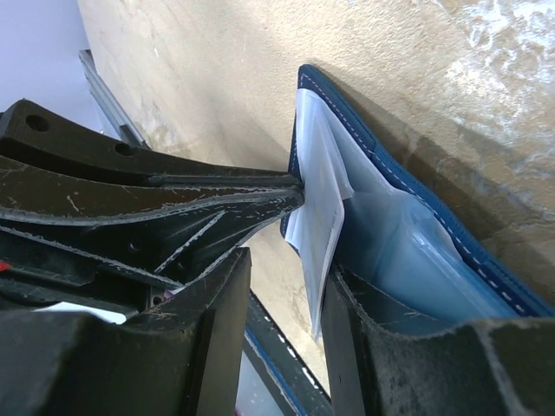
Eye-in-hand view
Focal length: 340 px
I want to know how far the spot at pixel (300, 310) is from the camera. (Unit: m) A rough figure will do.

Somewhere near 0.23 metres.

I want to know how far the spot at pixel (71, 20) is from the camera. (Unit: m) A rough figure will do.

Somewhere near 0.51 metres.

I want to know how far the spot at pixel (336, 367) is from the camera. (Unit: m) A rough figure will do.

Somewhere near 0.09 metres.

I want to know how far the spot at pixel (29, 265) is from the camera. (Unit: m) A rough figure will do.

Somewhere near 0.12 metres.

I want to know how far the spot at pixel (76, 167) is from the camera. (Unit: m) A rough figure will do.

Somewhere near 0.13 metres.

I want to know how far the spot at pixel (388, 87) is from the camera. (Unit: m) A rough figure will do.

Somewhere near 0.11 metres.

